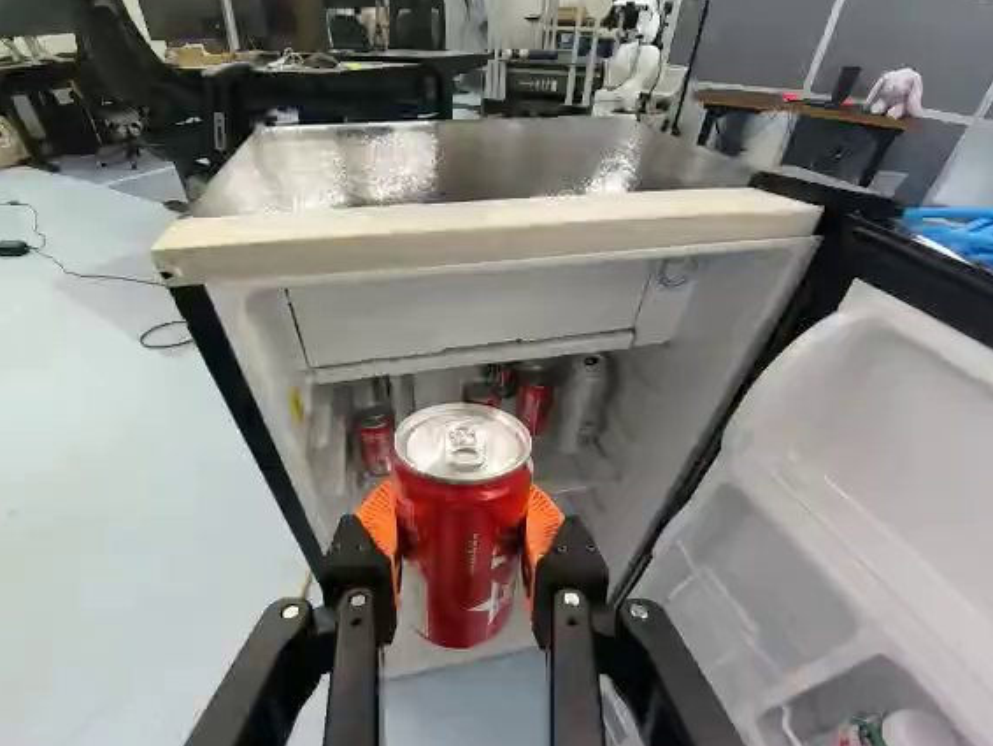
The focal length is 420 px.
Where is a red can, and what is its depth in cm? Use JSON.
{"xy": [464, 555], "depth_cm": 17.5}
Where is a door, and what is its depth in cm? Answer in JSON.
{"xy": [921, 432], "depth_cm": 25.8}
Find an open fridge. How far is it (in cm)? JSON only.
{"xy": [490, 234], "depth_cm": 25.6}
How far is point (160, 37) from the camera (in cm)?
208.9
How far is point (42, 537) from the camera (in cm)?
98.0
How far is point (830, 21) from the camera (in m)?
2.133
